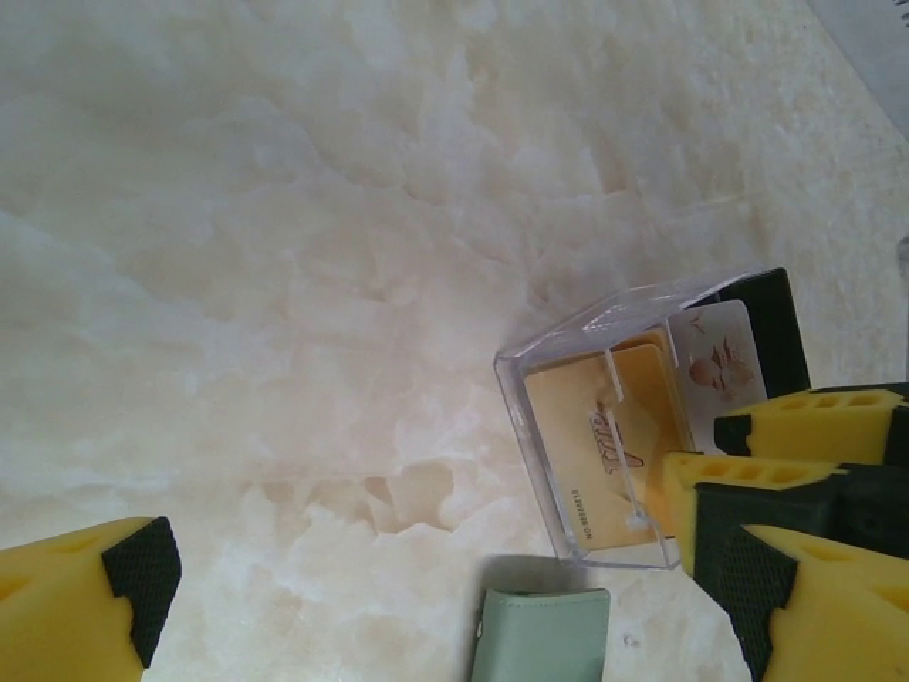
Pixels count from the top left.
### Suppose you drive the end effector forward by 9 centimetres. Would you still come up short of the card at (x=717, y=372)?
yep

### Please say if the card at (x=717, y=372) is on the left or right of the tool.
right

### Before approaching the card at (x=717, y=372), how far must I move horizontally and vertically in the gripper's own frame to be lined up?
11.6 centimetres right, 4.4 centimetres down

